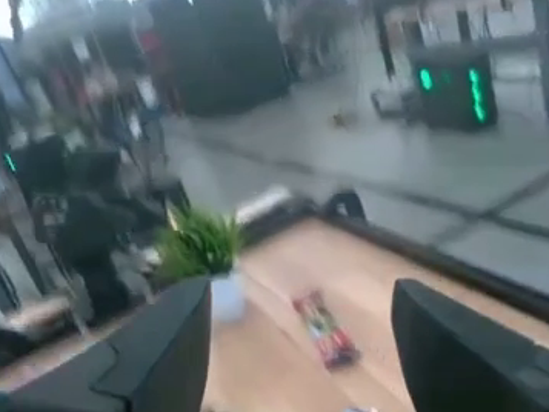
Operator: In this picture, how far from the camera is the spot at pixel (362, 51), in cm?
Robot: The spot at pixel (362, 51) lies at roughly 416.1 cm from the camera.
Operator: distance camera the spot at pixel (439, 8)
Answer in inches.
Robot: The estimated depth of the spot at pixel (439, 8) from the camera is 144.9 in.
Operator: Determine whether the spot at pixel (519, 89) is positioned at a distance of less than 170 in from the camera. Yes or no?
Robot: yes
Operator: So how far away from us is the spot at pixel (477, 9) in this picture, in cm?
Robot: Looking through the camera, the spot at pixel (477, 9) is about 351.8 cm away.
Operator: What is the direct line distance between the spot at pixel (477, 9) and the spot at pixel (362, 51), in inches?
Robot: The 3D distance between the spot at pixel (477, 9) and the spot at pixel (362, 51) comes to 36.9 in.
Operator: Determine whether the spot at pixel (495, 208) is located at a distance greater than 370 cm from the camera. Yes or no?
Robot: no
